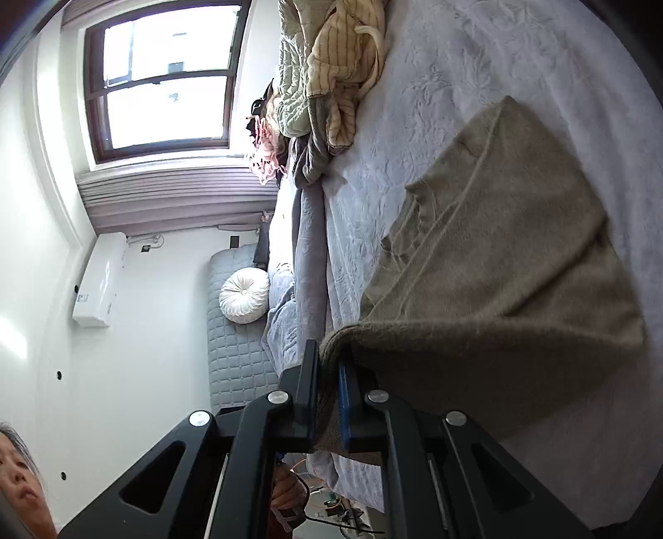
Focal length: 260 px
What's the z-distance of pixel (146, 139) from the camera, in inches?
61 in.
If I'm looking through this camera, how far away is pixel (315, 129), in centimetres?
51 cm.
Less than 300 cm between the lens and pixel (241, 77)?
Yes.
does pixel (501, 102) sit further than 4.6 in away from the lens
Yes.
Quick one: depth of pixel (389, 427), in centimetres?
6 cm.
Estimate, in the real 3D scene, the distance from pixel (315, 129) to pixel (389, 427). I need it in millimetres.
599 mm.
